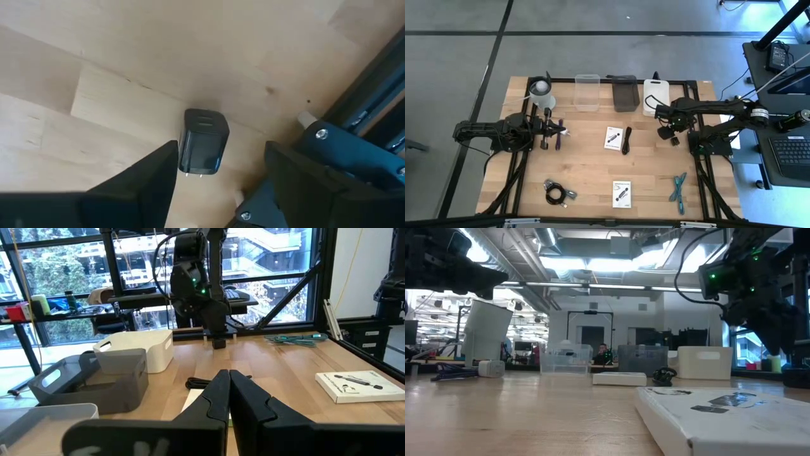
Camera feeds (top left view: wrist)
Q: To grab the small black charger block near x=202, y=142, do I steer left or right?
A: Aligning the TCP with the small black charger block near x=202, y=142 requires a shift to the left.
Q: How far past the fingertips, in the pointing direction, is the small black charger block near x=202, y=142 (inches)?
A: Ignoring sideways offset, the small black charger block near x=202, y=142 is ahead of the fingertips along the gripper's pointing direction by 0.7 inches.
